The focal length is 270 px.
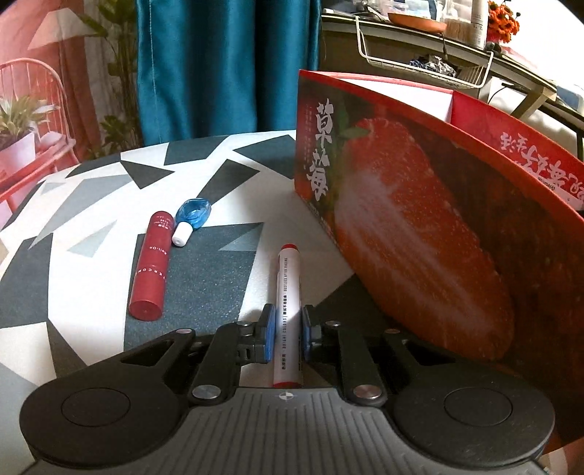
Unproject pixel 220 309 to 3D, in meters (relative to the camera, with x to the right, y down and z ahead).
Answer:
(-0.045, 0.042, 0.177)

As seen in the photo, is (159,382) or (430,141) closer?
(159,382)

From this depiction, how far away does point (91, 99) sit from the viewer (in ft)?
2.149

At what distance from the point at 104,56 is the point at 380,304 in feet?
3.587

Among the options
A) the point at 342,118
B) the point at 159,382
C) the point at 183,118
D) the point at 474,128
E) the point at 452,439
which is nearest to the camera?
the point at 452,439

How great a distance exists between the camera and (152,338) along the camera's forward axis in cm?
15.5

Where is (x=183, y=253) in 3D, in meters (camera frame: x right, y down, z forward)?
(-0.086, 0.006, 0.214)

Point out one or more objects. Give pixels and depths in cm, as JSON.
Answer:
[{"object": "blue curtain", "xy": [226, 69], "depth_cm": 37.0}, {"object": "red tube", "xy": [149, 270], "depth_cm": 17.2}, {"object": "blue-and-white correction tape", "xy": [192, 216], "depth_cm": 23.3}, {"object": "red strawberry box", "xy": [419, 234], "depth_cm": 12.4}]

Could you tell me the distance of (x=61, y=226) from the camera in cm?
24.0

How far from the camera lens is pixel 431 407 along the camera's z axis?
49mm

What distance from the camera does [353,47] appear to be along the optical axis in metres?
0.582

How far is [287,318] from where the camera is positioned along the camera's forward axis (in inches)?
5.26

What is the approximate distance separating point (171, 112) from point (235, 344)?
46.0 cm

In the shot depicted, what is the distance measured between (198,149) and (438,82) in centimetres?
61.4

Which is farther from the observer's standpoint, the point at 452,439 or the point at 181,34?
the point at 181,34

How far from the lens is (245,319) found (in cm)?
17.2

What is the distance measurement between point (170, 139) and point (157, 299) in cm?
38.7

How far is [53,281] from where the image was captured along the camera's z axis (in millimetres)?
181
